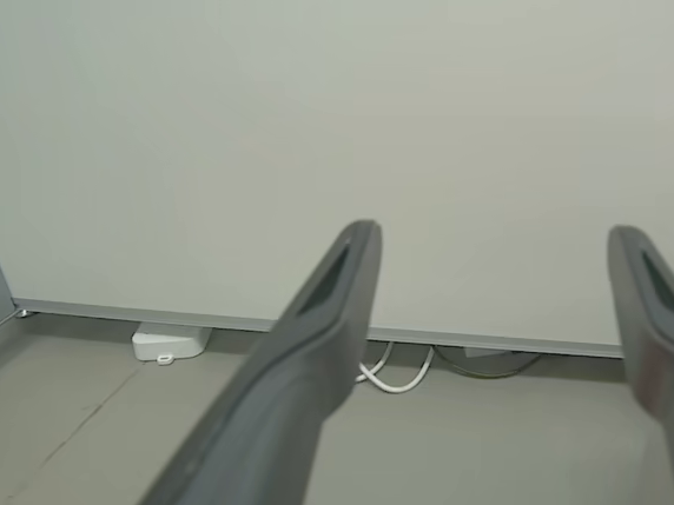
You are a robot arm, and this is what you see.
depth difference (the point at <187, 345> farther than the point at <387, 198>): 229 mm
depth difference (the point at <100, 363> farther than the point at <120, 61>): 226 mm
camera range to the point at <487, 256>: 677 mm
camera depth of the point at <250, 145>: 707 mm
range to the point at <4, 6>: 724 mm
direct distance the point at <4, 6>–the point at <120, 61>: 141 mm
